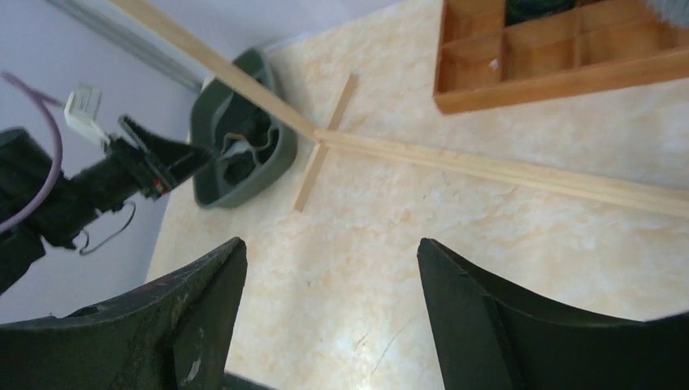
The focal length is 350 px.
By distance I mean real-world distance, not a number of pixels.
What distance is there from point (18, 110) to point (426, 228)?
0.841 metres

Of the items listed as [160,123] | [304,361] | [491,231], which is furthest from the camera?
[160,123]

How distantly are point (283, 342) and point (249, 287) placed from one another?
0.426 ft

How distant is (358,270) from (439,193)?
0.163 meters

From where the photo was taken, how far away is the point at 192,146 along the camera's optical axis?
1.478 ft

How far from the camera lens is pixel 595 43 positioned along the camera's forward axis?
43.0 centimetres

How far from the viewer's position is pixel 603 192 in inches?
14.95

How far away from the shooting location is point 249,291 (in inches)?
25.21

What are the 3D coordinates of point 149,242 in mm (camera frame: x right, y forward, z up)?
(-508, 910, -118)

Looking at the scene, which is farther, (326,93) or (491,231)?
(326,93)

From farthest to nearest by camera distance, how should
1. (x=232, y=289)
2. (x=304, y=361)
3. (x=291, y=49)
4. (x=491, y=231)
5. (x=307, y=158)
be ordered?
(x=291, y=49)
(x=307, y=158)
(x=304, y=361)
(x=491, y=231)
(x=232, y=289)

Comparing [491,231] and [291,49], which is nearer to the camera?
[491,231]

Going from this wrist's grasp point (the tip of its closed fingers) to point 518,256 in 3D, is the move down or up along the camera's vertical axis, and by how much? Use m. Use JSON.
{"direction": "down", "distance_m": 0.049}

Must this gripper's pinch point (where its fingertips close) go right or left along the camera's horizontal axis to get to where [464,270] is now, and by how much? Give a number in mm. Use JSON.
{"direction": "right", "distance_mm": 40}

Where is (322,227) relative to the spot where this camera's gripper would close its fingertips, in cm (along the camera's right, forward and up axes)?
(-3.3, 44.2, -3.1)

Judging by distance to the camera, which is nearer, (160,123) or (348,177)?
(348,177)

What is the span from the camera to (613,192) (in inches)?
14.78

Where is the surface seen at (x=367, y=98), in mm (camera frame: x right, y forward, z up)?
(41, 626, 176)

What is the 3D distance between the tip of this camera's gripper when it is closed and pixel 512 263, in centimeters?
33.7

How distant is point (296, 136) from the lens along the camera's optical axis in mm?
696

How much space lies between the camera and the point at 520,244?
0.414 m

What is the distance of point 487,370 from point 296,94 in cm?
72.6

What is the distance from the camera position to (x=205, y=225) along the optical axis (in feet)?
2.559

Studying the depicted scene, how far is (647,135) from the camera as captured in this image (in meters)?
0.378

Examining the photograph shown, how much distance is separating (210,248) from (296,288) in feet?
0.884

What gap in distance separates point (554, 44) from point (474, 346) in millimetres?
504

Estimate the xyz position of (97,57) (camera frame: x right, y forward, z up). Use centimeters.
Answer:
(-59.3, 83.0, 33.5)
